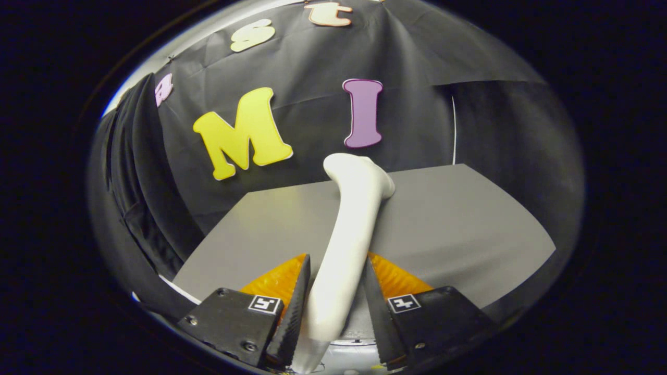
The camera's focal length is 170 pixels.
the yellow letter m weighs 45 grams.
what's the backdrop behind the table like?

it's black fabric with colorful letters on it.

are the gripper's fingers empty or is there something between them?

something's between them

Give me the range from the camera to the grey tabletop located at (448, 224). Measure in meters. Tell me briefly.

0.152 m, roughly.

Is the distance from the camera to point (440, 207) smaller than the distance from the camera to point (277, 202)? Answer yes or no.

Yes.

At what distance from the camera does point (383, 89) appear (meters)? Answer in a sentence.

It's 0.450 m away.

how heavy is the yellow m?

45 grams

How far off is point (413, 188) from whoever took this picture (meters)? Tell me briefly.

Roughly 0.239 m.

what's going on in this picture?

a gripper with black and orange fingers has a long white object between them over a grey surface, with colorful letters on a black cloth behind it.

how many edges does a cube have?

12 edges

